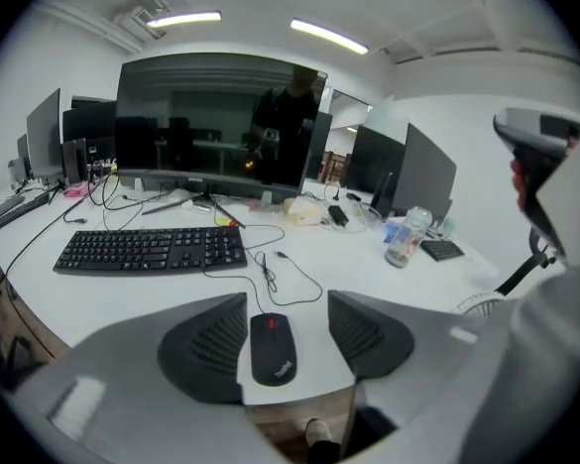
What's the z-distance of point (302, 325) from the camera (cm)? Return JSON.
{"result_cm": 21.0}
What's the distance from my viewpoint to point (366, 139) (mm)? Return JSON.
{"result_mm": 679}
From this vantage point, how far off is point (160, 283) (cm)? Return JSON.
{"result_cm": 20.2}
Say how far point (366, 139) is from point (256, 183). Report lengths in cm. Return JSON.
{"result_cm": 68.8}
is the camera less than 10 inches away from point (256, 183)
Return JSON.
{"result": false}
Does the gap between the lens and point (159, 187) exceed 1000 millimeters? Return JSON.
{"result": false}
